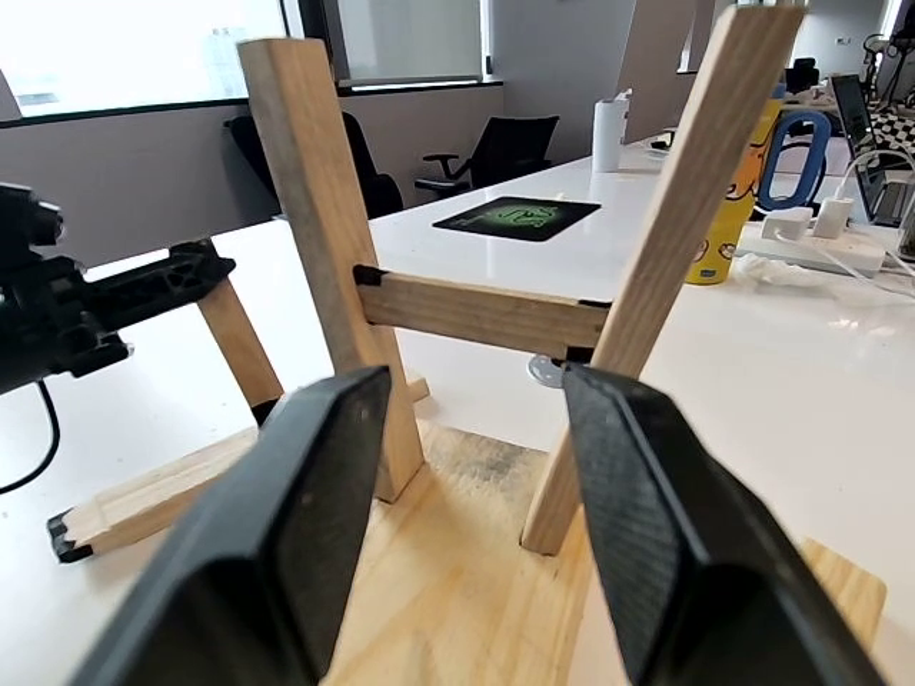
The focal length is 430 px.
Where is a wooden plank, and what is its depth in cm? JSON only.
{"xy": [288, 75], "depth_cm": 16.7}
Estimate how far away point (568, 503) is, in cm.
19.2
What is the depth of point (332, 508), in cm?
7.2
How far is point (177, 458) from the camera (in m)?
0.280
